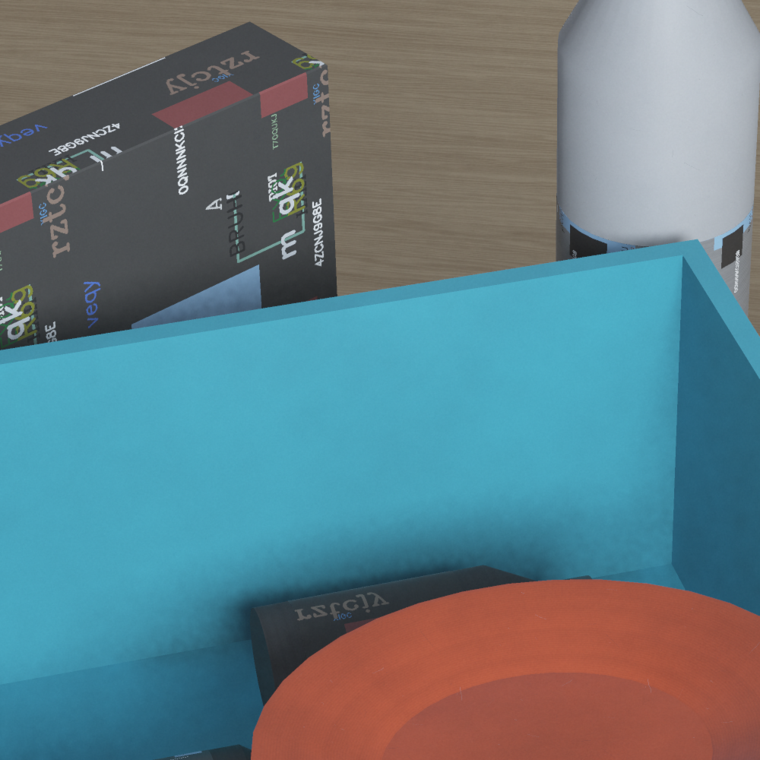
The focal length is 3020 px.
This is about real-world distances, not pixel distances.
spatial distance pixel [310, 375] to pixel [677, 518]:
20 cm.
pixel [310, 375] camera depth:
127 cm.
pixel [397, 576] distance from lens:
134 cm.
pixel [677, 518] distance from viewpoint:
135 cm.
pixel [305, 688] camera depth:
114 cm.
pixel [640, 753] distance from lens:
110 cm.
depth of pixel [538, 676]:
115 cm.
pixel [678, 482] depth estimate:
134 cm.
